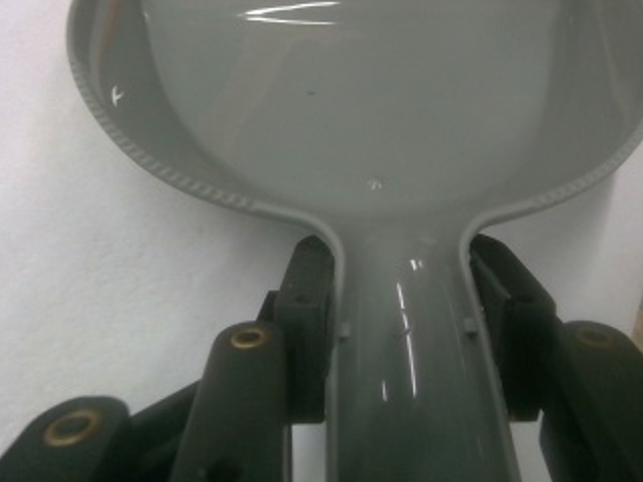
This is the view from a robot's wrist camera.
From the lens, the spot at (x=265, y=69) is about 16.4 cm away.
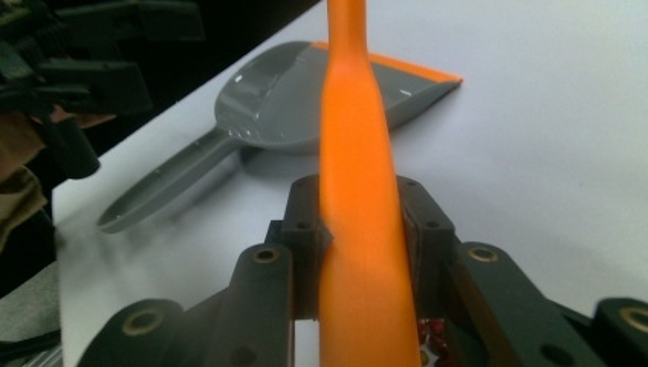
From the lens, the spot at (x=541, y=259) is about 14.5 cm away.
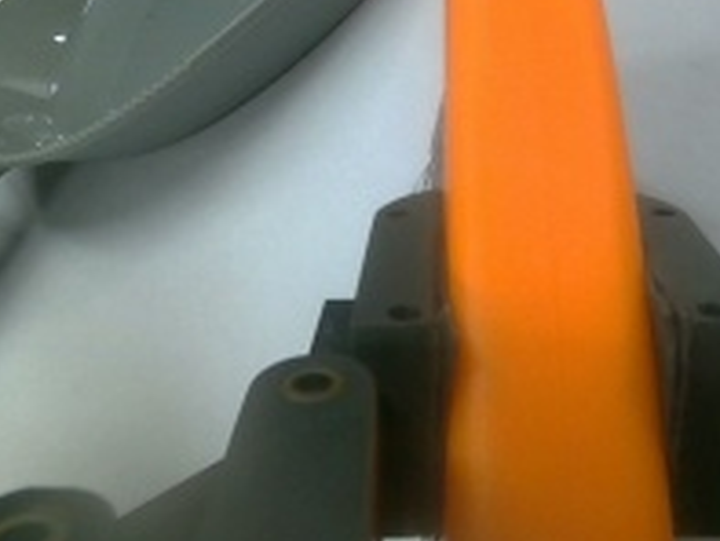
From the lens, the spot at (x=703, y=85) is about 14.7 cm away.
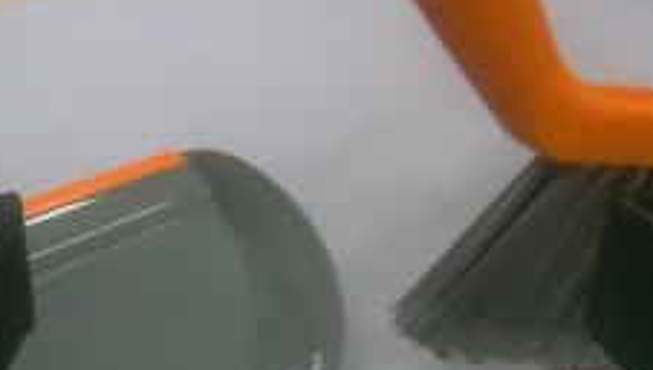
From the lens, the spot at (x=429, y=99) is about 35.7 cm away.
